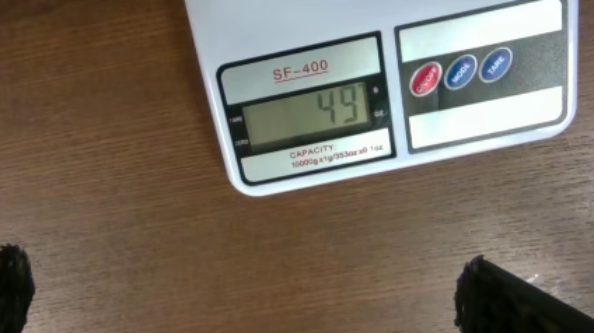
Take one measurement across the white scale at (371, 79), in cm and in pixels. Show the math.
Actual size ≈ 15.3 cm
Edge pixels: (194, 32), (577, 5)
Size in the image = √((577 − 194)² + (32 − 5)²) = 384 px
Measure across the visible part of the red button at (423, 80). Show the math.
Actual size ≈ 1.6 cm
Edge pixels: (411, 93), (439, 66)
Size in the image = √((439 − 411)² + (93 − 66)²) = 39 px
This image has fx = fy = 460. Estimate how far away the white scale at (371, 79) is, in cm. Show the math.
Distance = focal length × actual size ÷ size in the image = 460 × 15.3 ÷ 384 = 18.3 cm
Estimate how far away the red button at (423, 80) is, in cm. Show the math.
Distance = focal length × actual size ÷ size in the image = 460 × 1.6 ÷ 39 = 18.9 cm
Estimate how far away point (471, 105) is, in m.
0.192
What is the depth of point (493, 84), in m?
0.189
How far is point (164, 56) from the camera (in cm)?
20.8
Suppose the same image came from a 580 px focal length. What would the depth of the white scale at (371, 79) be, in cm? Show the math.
Distance = focal length × actual size ÷ size in the image = 580 × 15.3 ÷ 384 = 23.1 cm
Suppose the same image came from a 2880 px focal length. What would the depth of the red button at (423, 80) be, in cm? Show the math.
Distance = focal length × actual size ÷ size in the image = 2880 × 1.6 ÷ 39 = 118.2 cm
